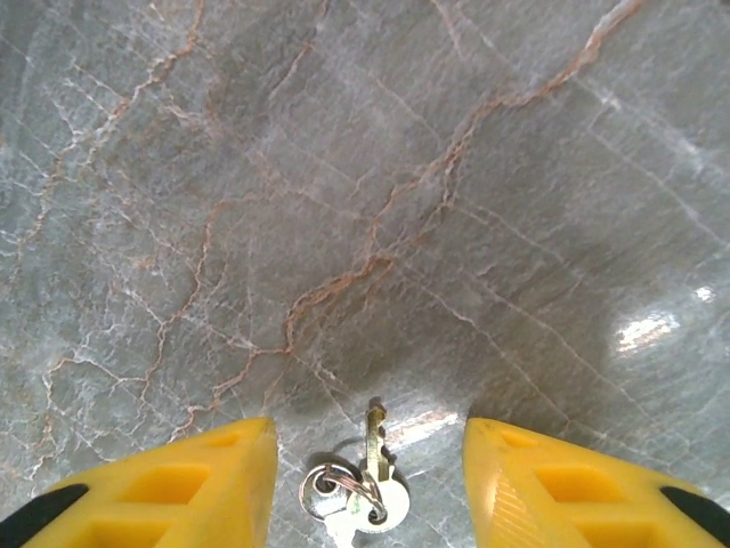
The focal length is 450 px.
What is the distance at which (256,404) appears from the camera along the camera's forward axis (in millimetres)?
104

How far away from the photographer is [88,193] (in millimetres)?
98

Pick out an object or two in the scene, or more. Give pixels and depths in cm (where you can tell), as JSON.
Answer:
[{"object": "thin wire ring", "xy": [361, 488]}, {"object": "small silvery metal key", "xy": [374, 462], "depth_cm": 9.9}]

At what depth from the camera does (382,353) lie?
0.302 feet

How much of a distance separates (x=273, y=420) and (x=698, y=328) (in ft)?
0.282

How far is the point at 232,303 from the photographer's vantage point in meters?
0.097

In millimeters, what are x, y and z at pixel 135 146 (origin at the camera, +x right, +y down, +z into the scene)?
(-49, -26, 92)

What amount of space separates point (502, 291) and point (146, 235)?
7.6cm

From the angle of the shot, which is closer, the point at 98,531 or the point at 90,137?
the point at 98,531

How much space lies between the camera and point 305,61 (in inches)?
3.12

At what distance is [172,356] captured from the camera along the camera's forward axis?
106mm

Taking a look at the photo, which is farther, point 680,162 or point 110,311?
point 110,311

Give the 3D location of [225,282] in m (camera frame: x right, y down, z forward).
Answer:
(-0.031, 0.003, 0.096)

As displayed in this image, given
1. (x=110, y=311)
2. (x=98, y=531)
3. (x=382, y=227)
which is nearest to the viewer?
(x=98, y=531)

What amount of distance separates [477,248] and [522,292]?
1.2 cm

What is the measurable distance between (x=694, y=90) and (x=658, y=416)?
57 mm

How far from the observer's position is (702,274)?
2.90 inches

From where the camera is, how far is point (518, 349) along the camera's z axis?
85 mm
